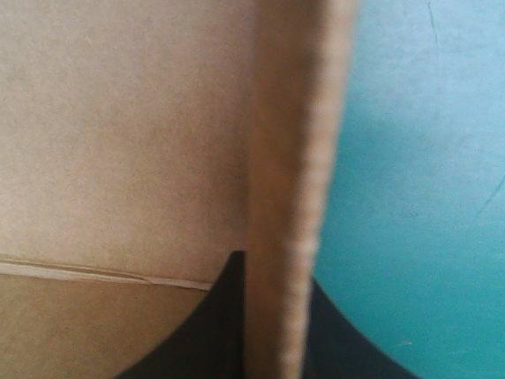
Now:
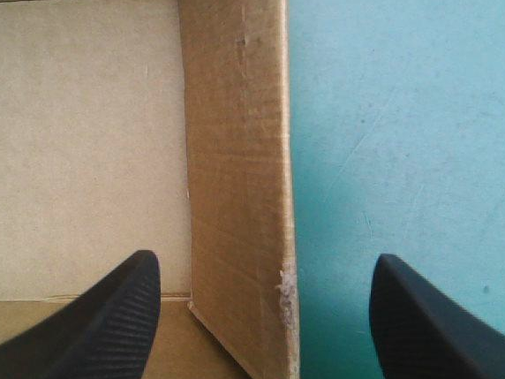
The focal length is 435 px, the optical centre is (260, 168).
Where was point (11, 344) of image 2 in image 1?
on the gripper
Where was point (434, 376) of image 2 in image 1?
on the gripper
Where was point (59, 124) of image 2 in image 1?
out of view
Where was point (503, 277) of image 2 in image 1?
out of view
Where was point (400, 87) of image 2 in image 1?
out of view
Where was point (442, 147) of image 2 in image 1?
out of view
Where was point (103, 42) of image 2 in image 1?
out of view
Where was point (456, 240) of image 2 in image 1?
out of view
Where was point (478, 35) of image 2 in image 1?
out of view
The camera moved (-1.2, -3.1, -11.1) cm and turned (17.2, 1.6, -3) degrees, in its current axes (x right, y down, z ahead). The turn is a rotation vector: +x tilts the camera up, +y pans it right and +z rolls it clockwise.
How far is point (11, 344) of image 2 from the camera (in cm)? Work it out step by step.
In image 1: it moves with the camera, so can't triangulate
Depth ~ 7.5 cm
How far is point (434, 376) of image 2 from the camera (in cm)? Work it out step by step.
In image 1: it moves with the camera, so can't triangulate
Depth ~ 8.2 cm
